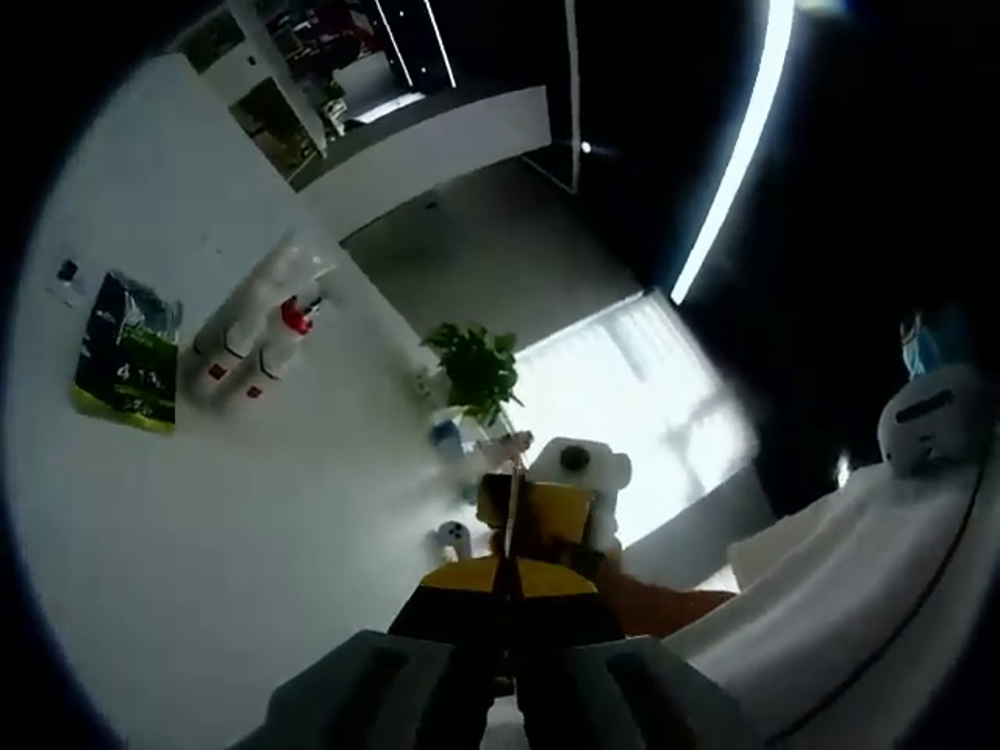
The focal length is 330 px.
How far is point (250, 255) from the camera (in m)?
0.38
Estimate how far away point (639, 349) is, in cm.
256.2
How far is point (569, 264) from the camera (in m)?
2.72
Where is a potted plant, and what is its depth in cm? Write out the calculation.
Location: (477, 360)
Edge pixels: (467, 328), (474, 417)
Size in the image = √((474 - 467)² + (417 - 328)²) = 89 px
Actual size ≈ 30.9 cm
Depth = focal length · actual size / size in the image = 330 · 30.9 / 89 = 114.6 cm
